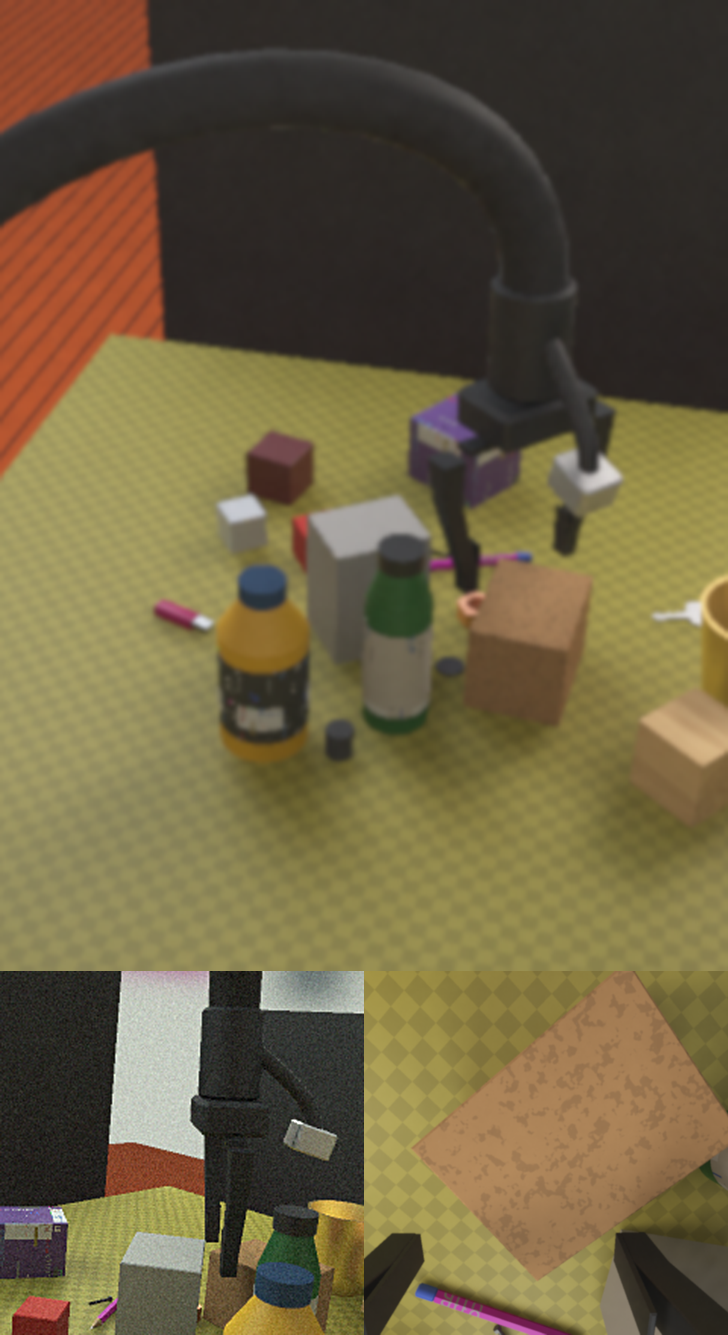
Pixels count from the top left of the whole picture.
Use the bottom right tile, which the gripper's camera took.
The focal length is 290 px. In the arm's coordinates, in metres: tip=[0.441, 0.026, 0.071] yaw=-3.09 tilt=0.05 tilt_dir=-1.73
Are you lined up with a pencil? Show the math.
Pencil: pixel (484, 1311)
Spot straight below the gripper: (525, 1191)
Gap right in the image ≈ -0.026 m
Gap up in the image ≈ -0.076 m
Image right, in the arm's axes = (cos(yaw), sin(yaw)) = (cos(-3.09), sin(-3.09)) = (-0.999, -0.052)
Image up, in the arm's axes = (-sin(yaw), cos(yaw)) = (0.052, -0.999)
Move = gap right × image right + gap up × image up = -0.026 × (-0.999, -0.052) + (-0.076) × (0.052, -0.999) = (0.022, 0.077) m
Target = tip + move = (0.441, 0.026) + (0.022, 0.077) = (0.463, 0.103) m
Length of the move = √(0.022² + 0.077²) = 0.080 m
Lined up (within 0.02 m)? 0.080 ≥ 0.02, so no
